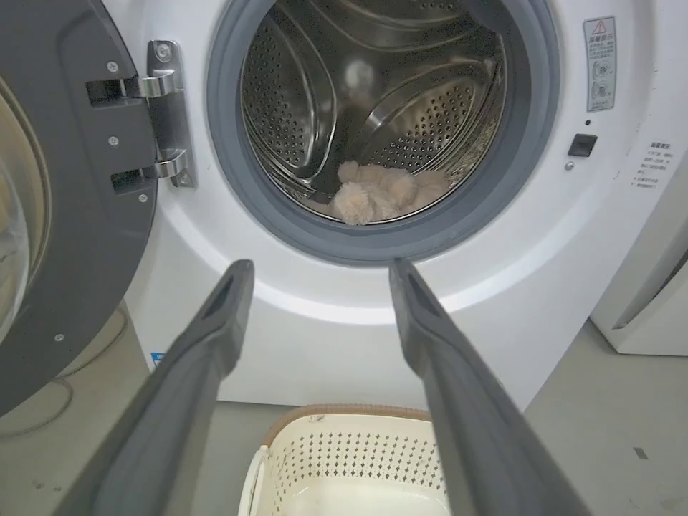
How far from the camera would you say the spot at pixel (426, 104) is? Answer in inches. Tell me briefly. The camera sees the spot at pixel (426, 104) at a depth of 27.1 inches.
How far from the camera would you say the spot at pixel (193, 85) is? Answer in inches. Tell me briefly. The camera sees the spot at pixel (193, 85) at a depth of 12.8 inches.
How far from the camera would you say the spot at pixel (299, 279) is? Answer in inches. Tell me briefly. The camera sees the spot at pixel (299, 279) at a depth of 17.9 inches.
